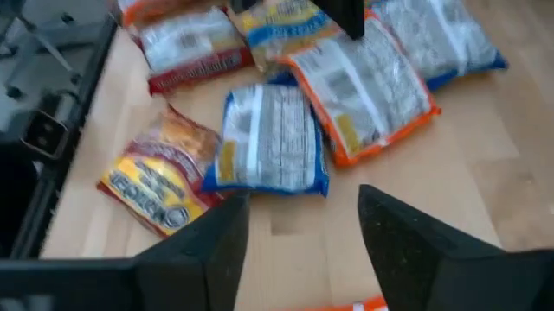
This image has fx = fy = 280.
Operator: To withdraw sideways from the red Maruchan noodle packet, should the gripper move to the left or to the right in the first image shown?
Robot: right
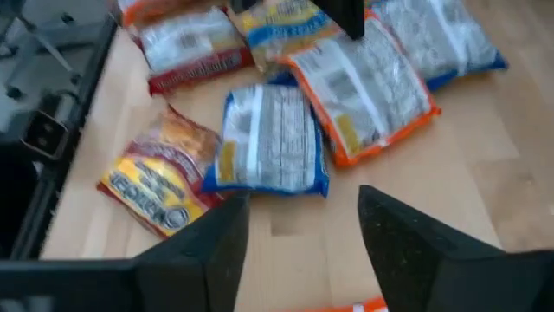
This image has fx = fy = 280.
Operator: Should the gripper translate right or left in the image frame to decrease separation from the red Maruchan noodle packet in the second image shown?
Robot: left
